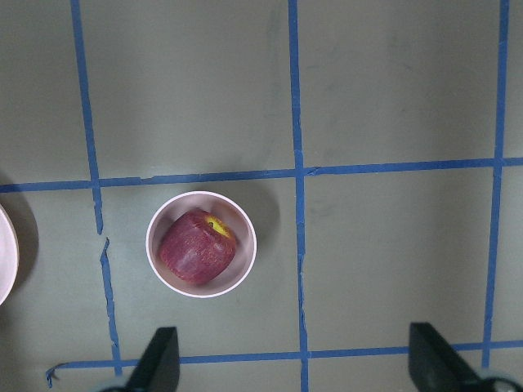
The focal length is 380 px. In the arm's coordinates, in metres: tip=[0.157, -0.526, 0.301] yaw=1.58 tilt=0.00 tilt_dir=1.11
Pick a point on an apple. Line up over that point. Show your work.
Apple: at (198, 244)
Where the gripper would land: (274, 218)
Error right in the image ≈ -0.083 m
Error up in the image ≈ -0.017 m
Image right, in the arm's axes = (cos(yaw), sin(yaw)) = (cos(1.58), sin(1.58)) = (-0.009, 1.000)
Image up, in the arm's axes = (-sin(yaw), cos(yaw)) = (-1.000, -0.009)
Move = error right · image right + error up · image up = -0.083 · (-0.009, 1.000) + (-0.017) · (-1.000, -0.009) = (0.018, -0.083) m
Goal = tip + move = (0.157, -0.526) + (0.018, -0.083) = (0.175, -0.609) m
Distance to move = √(0.018² + (-0.083)²) = 0.085 m
Lined up before moving (within 0.02 m)? 0.085 ≥ 0.02, so no
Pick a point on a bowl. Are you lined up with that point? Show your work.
Bowl: at (215, 203)
Where the gripper would land: (274, 218)
Error right in the image ≈ -0.068 m
Error up in the image ≈ 0.022 m
Image right, in the arm's axes = (cos(yaw), sin(yaw)) = (cos(1.58), sin(1.58)) = (-0.009, 1.000)
Image up, in the arm's axes = (-sin(yaw), cos(yaw)) = (-1.000, -0.009)
Move = error right · image right + error up · image up = -0.068 · (-0.009, 1.000) + 0.022 · (-1.000, -0.009) = (-0.021, -0.068) m
Goal = tip + move = (0.157, -0.526) + (-0.021, -0.068) = (0.136, -0.594) m
Distance to move = √((-0.021)² + (-0.068)²) = 0.071 m
Lined up (within 0.02 m)? 0.071 ≥ 0.02, so no
